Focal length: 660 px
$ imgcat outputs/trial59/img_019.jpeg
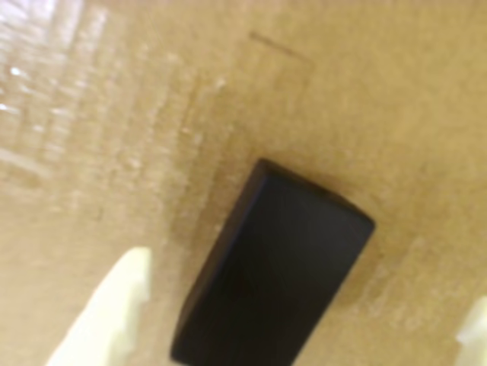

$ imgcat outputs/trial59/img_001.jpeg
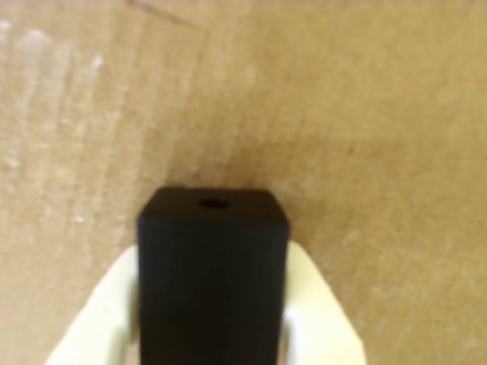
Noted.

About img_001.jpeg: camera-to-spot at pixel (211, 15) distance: 100 millimeters
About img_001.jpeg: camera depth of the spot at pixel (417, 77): 104 millimeters
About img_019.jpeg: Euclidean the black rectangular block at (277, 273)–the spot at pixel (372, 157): 31 millimeters
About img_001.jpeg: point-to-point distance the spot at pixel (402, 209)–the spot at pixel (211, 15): 46 millimeters
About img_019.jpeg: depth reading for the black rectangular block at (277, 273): 116 millimeters
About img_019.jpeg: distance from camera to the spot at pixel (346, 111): 125 millimeters
